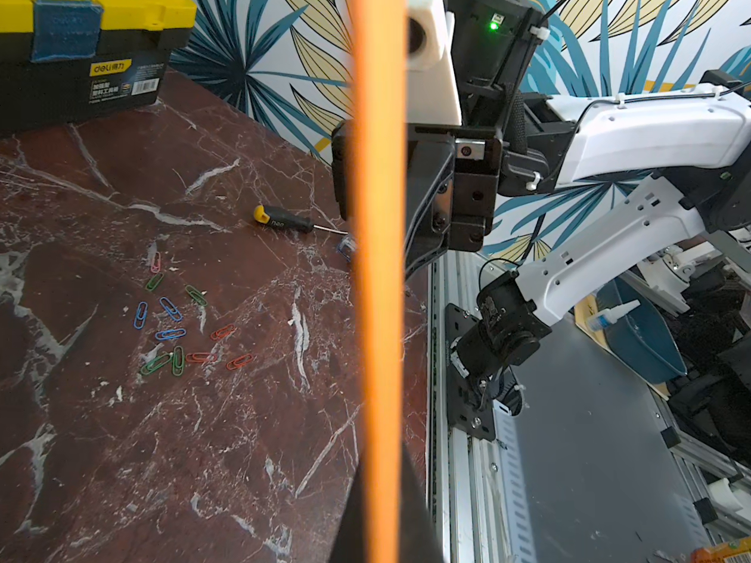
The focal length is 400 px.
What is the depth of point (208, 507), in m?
0.31
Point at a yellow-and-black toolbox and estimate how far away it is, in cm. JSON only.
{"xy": [0, 16], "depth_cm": 33.3}
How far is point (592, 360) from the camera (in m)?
0.81
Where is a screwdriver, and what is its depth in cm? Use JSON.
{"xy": [274, 217], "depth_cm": 55.2}
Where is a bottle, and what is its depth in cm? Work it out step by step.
Location: (608, 316)
Edge pixels: (587, 327), (638, 300)
Size in the image = sqrt((638 - 587)**2 + (327 - 300)**2) = 58 px
True size ~ 11.8 cm
Distance = focal length * true size / size in the image = 400 * 11.8 / 58 = 81.4 cm
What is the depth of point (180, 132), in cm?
59.1
